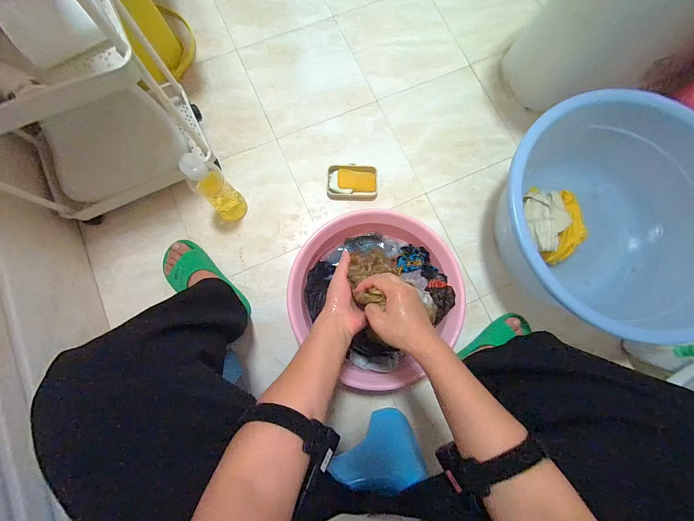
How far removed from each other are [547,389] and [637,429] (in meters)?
0.129

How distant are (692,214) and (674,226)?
3.7 cm

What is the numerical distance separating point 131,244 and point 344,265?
1.962ft

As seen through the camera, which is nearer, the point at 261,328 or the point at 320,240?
the point at 320,240

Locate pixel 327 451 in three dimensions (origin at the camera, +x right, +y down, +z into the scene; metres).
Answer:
(-0.024, 0.236, 0.362)

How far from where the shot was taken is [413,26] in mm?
845

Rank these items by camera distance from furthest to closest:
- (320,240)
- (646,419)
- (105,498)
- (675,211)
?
(675,211) → (320,240) → (646,419) → (105,498)

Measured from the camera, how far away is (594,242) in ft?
2.520

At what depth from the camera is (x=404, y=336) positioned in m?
0.371

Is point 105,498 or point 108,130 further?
point 108,130

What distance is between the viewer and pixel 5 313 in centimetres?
49.7

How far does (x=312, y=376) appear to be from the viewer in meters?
0.358

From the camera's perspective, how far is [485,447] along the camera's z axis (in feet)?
1.017

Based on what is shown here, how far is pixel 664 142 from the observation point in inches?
26.40

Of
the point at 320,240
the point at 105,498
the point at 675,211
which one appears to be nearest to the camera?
the point at 105,498

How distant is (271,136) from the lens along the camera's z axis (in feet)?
2.598

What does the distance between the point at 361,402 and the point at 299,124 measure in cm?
72.5

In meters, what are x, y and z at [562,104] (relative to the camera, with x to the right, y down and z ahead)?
(0.432, -0.314, 0.588)

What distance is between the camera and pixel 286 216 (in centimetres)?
75.0

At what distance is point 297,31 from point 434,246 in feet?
2.471

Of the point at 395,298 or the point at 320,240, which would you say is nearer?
the point at 395,298

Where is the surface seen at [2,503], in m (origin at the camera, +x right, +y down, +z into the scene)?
(-0.471, 0.332, 0.400)

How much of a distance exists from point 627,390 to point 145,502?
60.5 cm
